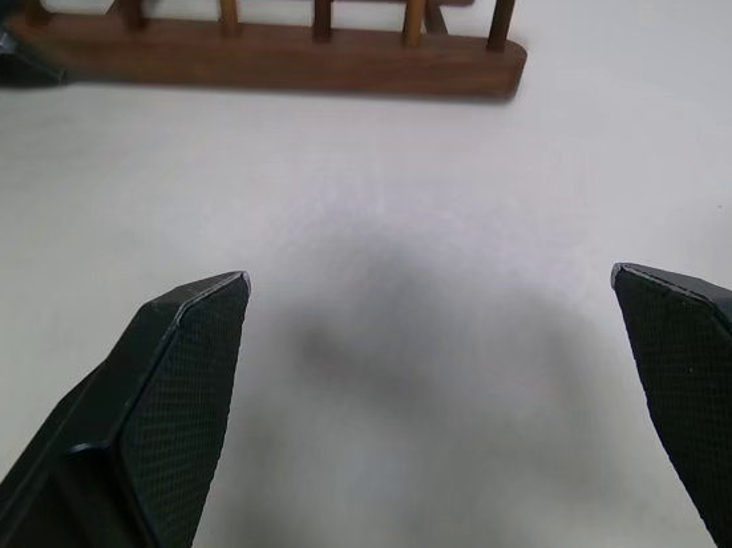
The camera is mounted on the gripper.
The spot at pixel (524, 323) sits 5.7 in from the camera.
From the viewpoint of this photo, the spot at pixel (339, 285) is 5.9 in away.
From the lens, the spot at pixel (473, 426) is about 4.8 in away.
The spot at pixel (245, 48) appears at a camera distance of 7.9 in.
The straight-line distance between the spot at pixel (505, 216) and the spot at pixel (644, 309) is 3.4 in.
